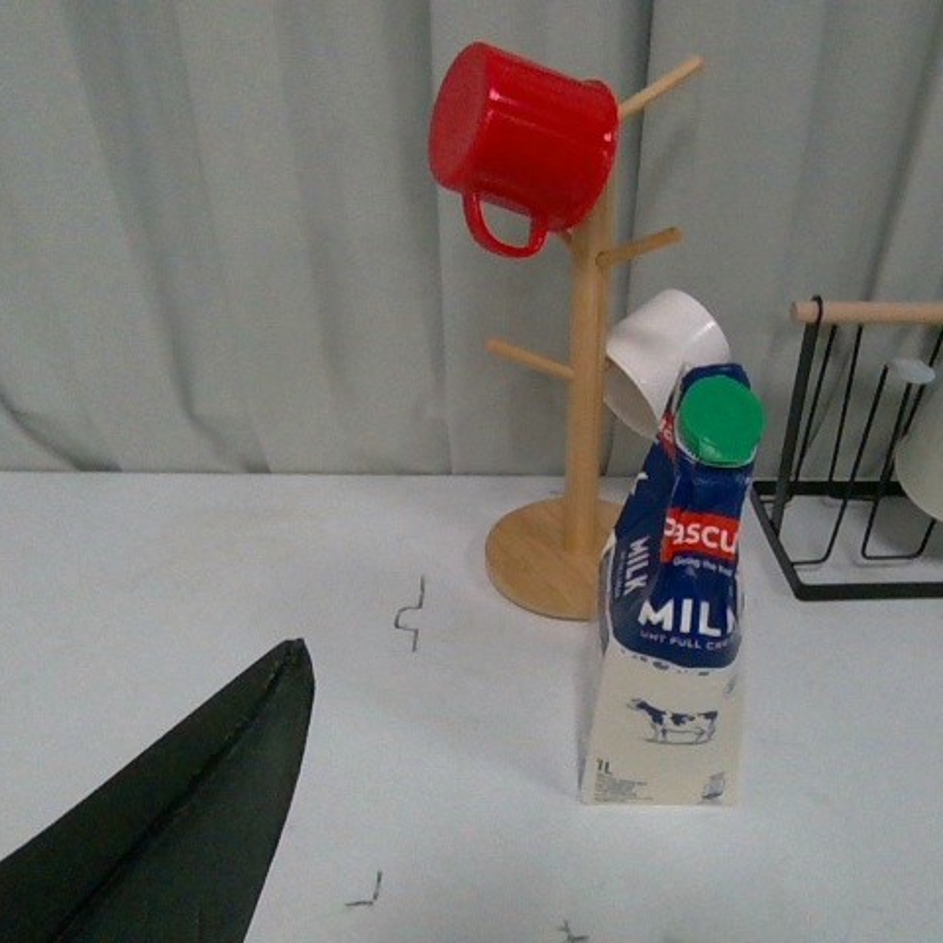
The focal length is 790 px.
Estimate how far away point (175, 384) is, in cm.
57.3
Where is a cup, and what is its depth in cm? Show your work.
Pixel: (668, 334)
Endpoints: (610, 407), (706, 308)
Span in the image = √((706 − 610)² + (407 − 308)²) = 138 px
True span ≈ 8.7 cm
Depth = focal length × true span ÷ span in the image = 790 × 8.7 ÷ 138 = 49.8 cm
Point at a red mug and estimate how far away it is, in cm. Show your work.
Pixel: (523, 136)
Endpoints: (485, 249), (545, 68)
Span in the image = √((545 − 485)² + (249 − 68)²) = 191 px
True span ≈ 8.5 cm
Depth = focal length × true span ÷ span in the image = 790 × 8.5 ÷ 191 = 35.2 cm
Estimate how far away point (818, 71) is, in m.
0.467
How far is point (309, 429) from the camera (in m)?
0.605
